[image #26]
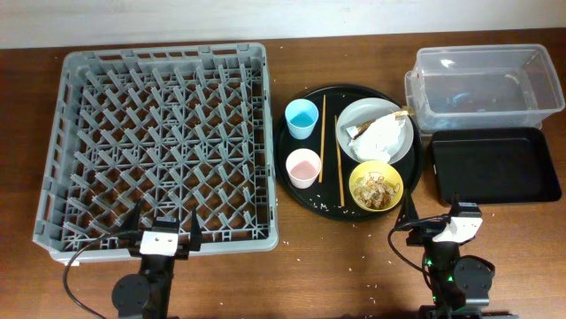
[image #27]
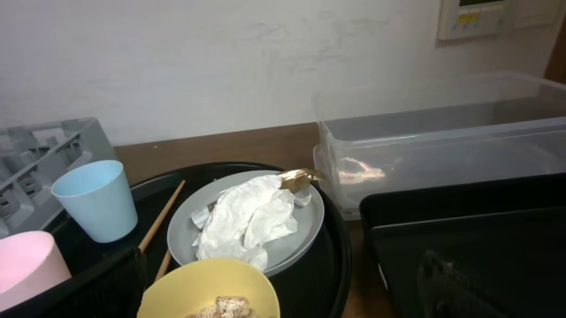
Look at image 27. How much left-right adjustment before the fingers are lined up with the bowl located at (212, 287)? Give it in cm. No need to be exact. 6 left
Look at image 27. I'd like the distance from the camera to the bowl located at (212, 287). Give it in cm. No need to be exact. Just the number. 26
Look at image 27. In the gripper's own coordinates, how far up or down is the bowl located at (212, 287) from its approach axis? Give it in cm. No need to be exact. 14 down
